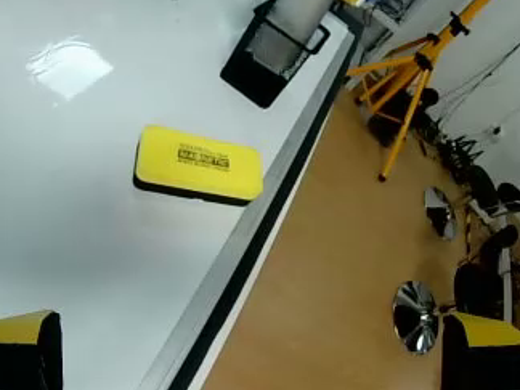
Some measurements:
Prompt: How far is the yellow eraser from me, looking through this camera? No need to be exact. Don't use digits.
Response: twenty-seven centimetres

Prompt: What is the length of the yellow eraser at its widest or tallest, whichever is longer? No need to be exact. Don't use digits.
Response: eleven centimetres

